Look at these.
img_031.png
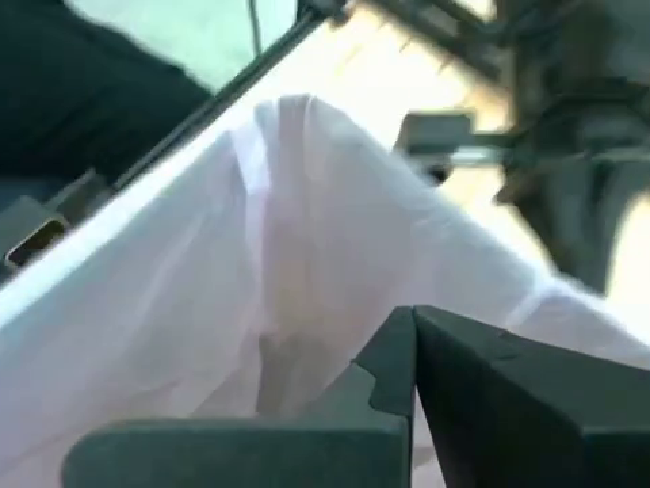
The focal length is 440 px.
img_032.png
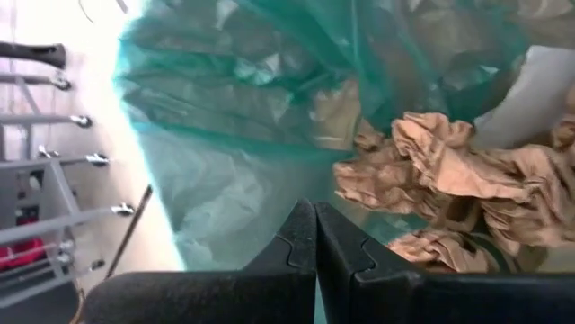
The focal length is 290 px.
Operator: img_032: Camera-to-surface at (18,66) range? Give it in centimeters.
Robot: 299.6 centimeters
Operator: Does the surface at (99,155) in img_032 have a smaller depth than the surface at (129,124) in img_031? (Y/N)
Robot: N
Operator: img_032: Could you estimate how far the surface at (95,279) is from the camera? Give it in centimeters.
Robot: 311.4 centimeters
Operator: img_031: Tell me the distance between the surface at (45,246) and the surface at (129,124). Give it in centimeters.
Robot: 25.7 centimeters
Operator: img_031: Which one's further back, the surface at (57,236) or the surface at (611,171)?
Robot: The surface at (57,236)
